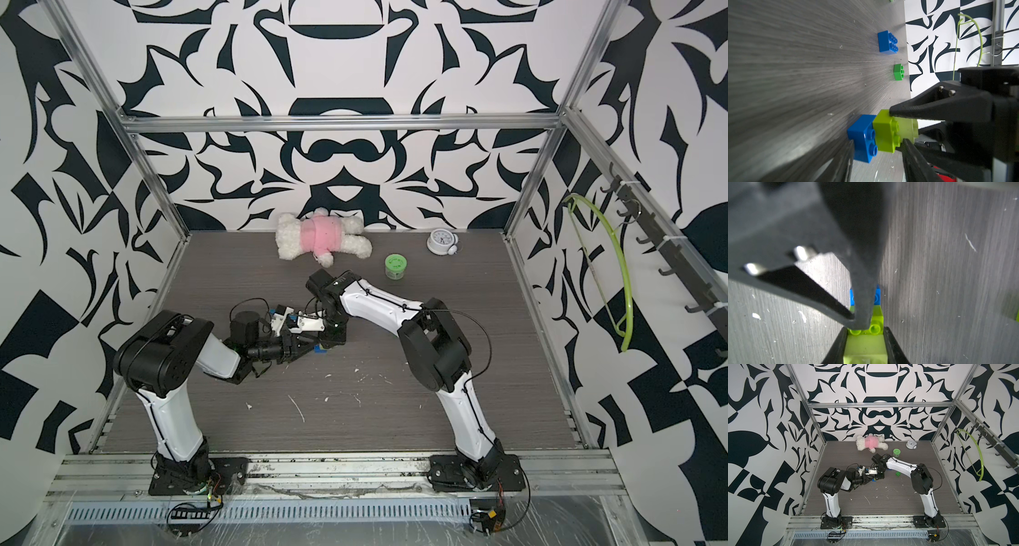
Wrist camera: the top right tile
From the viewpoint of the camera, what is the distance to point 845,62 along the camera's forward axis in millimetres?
90

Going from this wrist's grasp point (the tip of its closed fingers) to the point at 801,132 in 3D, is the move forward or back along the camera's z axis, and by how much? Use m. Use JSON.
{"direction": "back", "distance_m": 0.040}

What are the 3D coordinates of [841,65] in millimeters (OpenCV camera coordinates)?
(-29, -17, 86)

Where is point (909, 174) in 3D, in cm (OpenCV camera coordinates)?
(2.6, 6.4, 8.0)

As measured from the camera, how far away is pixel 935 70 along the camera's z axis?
25.88 inches

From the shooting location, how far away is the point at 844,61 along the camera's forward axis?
8.9 cm

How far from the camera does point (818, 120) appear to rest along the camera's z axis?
0.065 m

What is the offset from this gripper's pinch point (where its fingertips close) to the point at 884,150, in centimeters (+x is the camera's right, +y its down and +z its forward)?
(0.8, 0.6, 0.3)

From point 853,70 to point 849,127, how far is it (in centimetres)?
5.1

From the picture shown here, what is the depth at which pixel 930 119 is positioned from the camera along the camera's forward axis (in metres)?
0.085

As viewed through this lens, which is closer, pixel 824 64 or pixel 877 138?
pixel 824 64

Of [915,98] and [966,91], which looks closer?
[966,91]

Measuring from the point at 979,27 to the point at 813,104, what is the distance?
2.750 ft

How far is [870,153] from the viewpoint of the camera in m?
0.090

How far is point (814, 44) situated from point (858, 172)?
0.114 m

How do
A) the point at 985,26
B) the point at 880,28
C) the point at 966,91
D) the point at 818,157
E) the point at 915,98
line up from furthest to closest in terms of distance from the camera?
the point at 985,26 > the point at 880,28 > the point at 915,98 > the point at 966,91 > the point at 818,157

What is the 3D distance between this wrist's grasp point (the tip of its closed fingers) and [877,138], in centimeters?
0.5

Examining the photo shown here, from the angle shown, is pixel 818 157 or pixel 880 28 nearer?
pixel 818 157

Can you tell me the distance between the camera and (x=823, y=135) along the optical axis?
0.067m

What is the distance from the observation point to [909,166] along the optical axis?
0.081 metres

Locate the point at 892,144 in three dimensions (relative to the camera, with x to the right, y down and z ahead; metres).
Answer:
(0.015, 0.049, 0.095)

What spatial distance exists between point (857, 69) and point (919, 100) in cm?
7.4

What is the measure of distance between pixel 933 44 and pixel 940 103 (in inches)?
27.14

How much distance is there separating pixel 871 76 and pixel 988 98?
0.109m

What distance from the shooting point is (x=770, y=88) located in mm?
45

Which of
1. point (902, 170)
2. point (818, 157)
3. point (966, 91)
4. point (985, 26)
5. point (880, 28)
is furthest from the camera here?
point (985, 26)

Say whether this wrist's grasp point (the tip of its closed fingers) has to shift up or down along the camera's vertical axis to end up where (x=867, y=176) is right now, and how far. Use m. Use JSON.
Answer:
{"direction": "down", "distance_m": 0.047}
